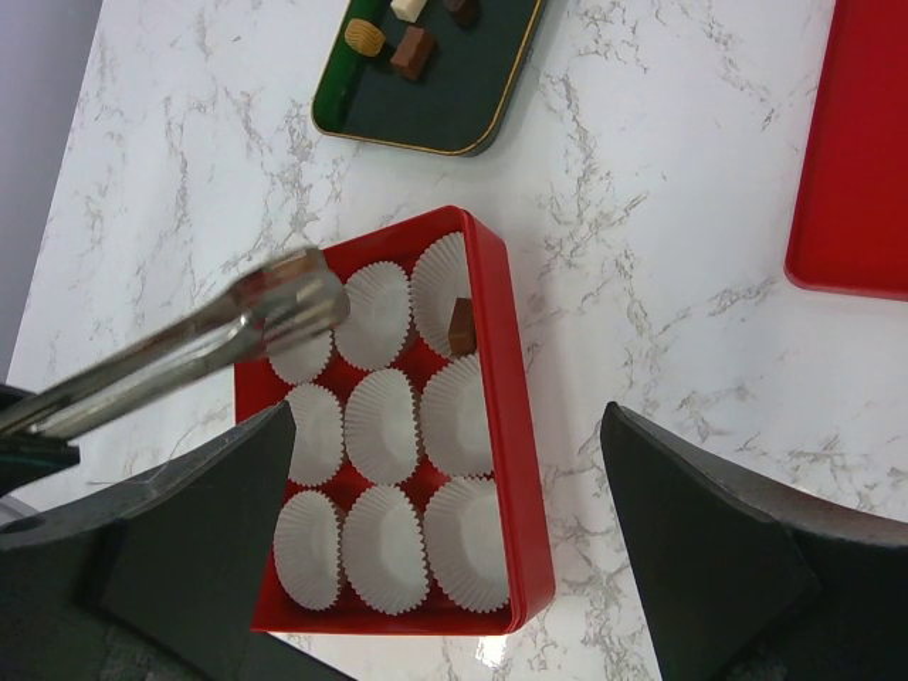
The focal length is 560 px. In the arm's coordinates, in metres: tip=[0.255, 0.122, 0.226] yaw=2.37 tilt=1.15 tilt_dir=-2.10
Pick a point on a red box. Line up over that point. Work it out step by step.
Red box: pixel (402, 241)
Where the gripper would land: (613, 444)
Error right in the picture ≈ -0.125 m
Error up in the picture ≈ 0.139 m
Picture right, in the arm's axes = (cos(yaw), sin(yaw)) = (cos(2.37), sin(2.37)) = (-0.717, 0.697)
Picture up, in the arm's axes = (-sin(yaw), cos(yaw)) = (-0.697, -0.717)
Move = error right · picture right + error up · picture up = -0.125 · (-0.717, 0.697) + 0.139 · (-0.697, -0.717) = (-0.007, -0.187) m
Goal = tip + move = (0.255, 0.122) + (-0.007, -0.187) = (0.248, -0.065) m
Distance to move = √((-0.007)² + (-0.187)²) = 0.187 m
Lined up to begin with (within 0.02 m)? 0.187 ≥ 0.02, so no
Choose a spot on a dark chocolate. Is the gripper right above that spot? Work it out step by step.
Dark chocolate: pixel (417, 43)
Where the gripper would land: (613, 444)
Error right in the picture ≈ -0.123 m
Error up in the picture ≈ 0.311 m
Picture right, in the arm's axes = (cos(yaw), sin(yaw)) = (cos(2.37), sin(2.37)) = (-0.717, 0.697)
Picture up, in the arm's axes = (-sin(yaw), cos(yaw)) = (-0.697, -0.717)
Move = error right · picture right + error up · picture up = -0.123 · (-0.717, 0.697) + 0.311 · (-0.697, -0.717) = (-0.129, -0.309) m
Goal = tip + move = (0.255, 0.122) + (-0.129, -0.309) = (0.126, -0.187) m
Distance to move = √((-0.129)² + (-0.309)²) = 0.335 m
Lined up (within 0.02 m)? 0.335 ≥ 0.02, so no
